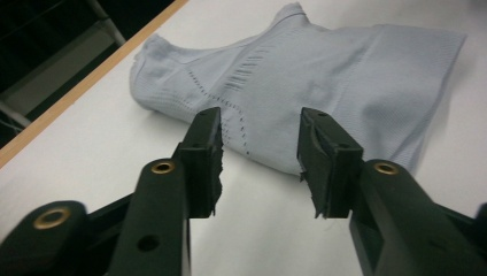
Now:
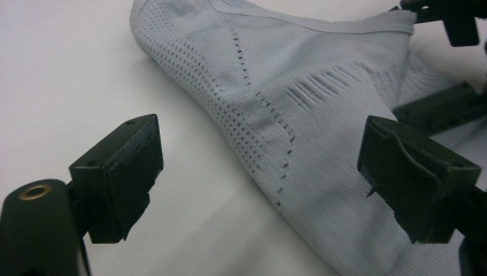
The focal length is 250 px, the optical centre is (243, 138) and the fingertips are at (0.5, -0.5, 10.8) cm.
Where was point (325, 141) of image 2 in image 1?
[256, 102]
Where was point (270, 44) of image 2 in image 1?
[213, 65]
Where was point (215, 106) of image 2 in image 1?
[191, 115]
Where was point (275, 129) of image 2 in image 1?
[229, 111]
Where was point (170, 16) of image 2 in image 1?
[153, 80]
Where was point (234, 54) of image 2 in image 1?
[192, 81]
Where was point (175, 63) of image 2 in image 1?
[162, 102]
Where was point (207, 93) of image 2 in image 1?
[184, 110]
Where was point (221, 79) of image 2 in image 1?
[188, 98]
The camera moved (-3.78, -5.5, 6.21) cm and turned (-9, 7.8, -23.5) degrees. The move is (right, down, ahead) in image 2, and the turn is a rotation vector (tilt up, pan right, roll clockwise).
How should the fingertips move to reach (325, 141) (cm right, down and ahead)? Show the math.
Same point in image 1: (256, 102)
Lens distortion: small
With the camera's turn undone = (256, 102) rotated by (9, -7.8, 23.5) degrees = (245, 63)
Shift in x = 245 - 325 = -80 px
Pixels from centre = 245 - 243 = 2 px
Depth = (focal length · move right - pixels from centre · move ahead) / shift = (250 · (-3.78) - 2 · 6.21) / (-80) = (-945 - 12.42) / (-80) = -957.42 / (-80) = 12.0 cm
Right of the camera = (x - centre x) · depth / focal length = (325 - 243) · 12.0 / 250 = 3.9 cm
Down from the camera = (y - centre y) · depth / focal length = (141 - 138) · 12.0 / 250 = 0.1 cm
From the fingertips = (right, down, depth) - fingertips = (3.9, 0.1, 12.0) - (0.5, -0.5, 10.8) = (3.4, 0.6, 1.2) cm
Would closing now pinch that exact spot? maybe
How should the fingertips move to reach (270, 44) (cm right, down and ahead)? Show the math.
Same point in image 1: (213, 65)
Lens distortion: small
With the camera's turn undone = (213, 65) rotated by (9, -7.8, 23.5) degrees = (219, 5)
Shift in x = 219 - 270 = -51 px
Pixels from centre = 219 - 243 = -24 px
Depth = (focal length · move right - pixels from centre · move ahead) / shift = (250 · (-3.78) - (-24) · 6.21) / (-51) = (-945 - (-149.04)) / (-51) = -795.96 / (-51) = 15.6 cm
Right of the camera = (x - centre x) · depth / focal length = (270 - 243) · 15.6 / 250 = 1.7 cm
Down from the camera = (y - centre y) · depth / focal length = (44 - 138) · 15.6 / 250 = -5.9 cm
From the fingertips = (right, down, depth) - fingertips = (1.7, -5.9, 15.6) - (0.5, -0.5, 10.8) = (1.2, -5.4, 4.8) cm
Would closing now pinch that exact spot? no
